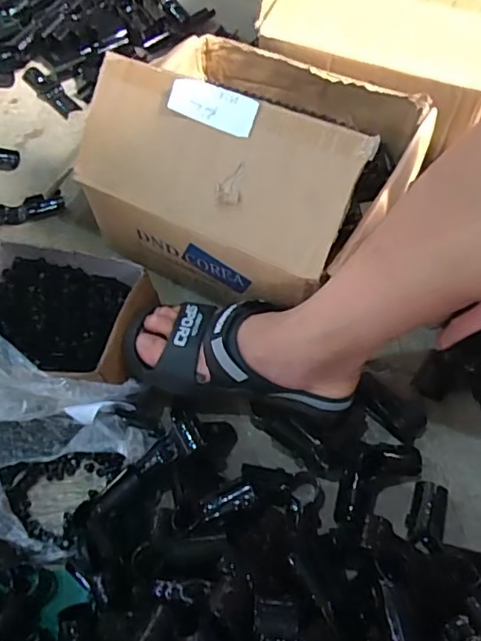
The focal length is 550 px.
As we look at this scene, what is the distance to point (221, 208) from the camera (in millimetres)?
557

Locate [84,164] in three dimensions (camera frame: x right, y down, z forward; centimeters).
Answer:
(-16.7, -16.6, 59.2)

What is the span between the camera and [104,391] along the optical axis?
54.8cm

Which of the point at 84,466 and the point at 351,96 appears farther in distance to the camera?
the point at 351,96

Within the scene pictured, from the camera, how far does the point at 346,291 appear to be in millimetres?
458

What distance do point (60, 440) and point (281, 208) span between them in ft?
1.097

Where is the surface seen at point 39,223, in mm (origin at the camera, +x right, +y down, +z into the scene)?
(-276, -132, 753)

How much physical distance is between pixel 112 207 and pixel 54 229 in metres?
0.162

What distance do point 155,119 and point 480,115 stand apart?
38.4 centimetres

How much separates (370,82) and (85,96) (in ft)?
1.451

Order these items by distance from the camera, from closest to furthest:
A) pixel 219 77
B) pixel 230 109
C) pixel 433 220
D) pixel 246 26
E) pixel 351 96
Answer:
pixel 433 220
pixel 230 109
pixel 351 96
pixel 219 77
pixel 246 26

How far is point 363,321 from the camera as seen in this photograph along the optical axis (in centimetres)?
45.9

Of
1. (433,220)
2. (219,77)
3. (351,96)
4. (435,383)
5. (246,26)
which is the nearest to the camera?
(433,220)

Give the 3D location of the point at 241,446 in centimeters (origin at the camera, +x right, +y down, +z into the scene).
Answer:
(0.2, 13.6, 58.7)

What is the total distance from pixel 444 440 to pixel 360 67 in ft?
1.456

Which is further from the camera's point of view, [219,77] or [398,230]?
[219,77]

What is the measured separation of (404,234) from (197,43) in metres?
0.462

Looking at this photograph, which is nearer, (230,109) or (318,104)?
(230,109)

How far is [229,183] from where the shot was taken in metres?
0.555

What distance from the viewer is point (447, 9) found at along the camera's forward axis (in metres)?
0.714

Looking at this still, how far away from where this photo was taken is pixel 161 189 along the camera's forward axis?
0.579 meters

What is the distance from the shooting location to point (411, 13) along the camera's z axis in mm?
721

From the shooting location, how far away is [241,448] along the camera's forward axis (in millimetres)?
585
